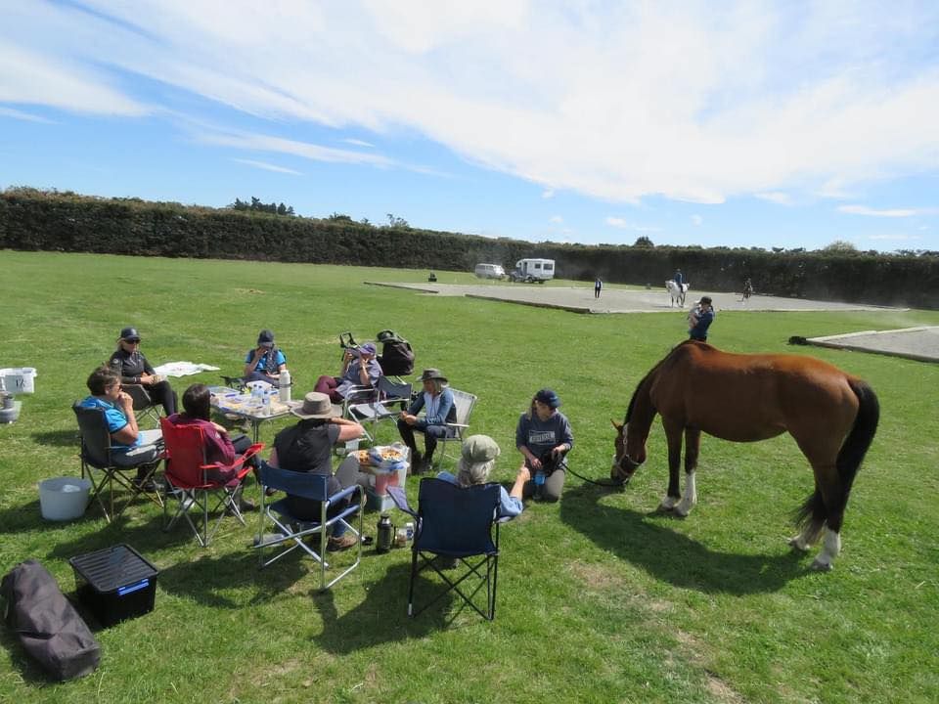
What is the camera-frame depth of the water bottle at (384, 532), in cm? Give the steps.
Edge pixels: (386, 514), (383, 553)
True span across the line of sight ≈ 34.0 cm
Span in the image = √((386 − 383)² + (553 − 514)²) = 39 px
Focal length ≈ 580 px
Distance = focal length × true span / span in the image = 580 × 34.0 / 39 = 505.6 cm
